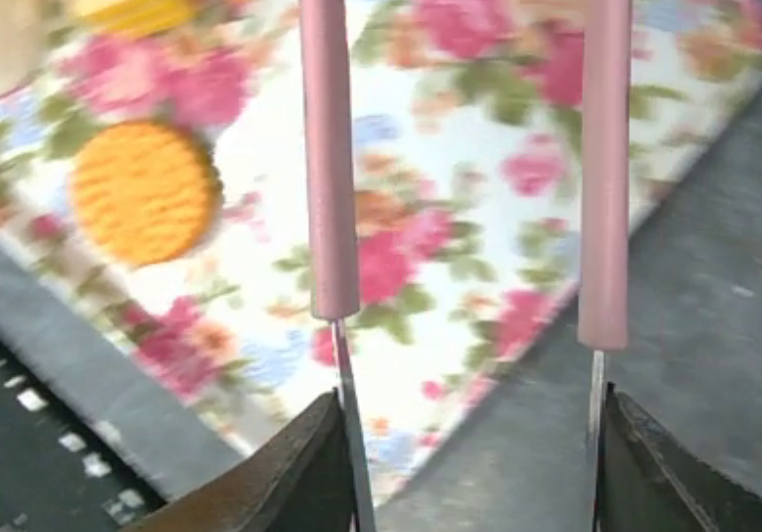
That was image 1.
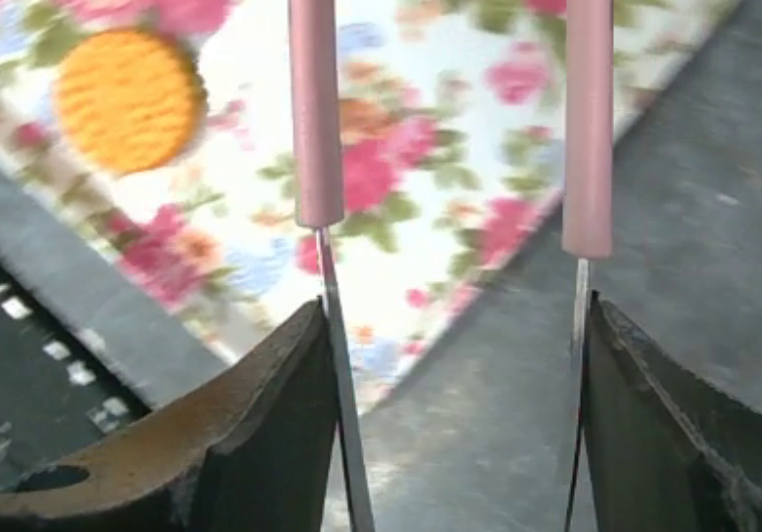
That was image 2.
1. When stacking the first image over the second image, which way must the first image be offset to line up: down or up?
up
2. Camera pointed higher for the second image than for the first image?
no
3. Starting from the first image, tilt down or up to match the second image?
down
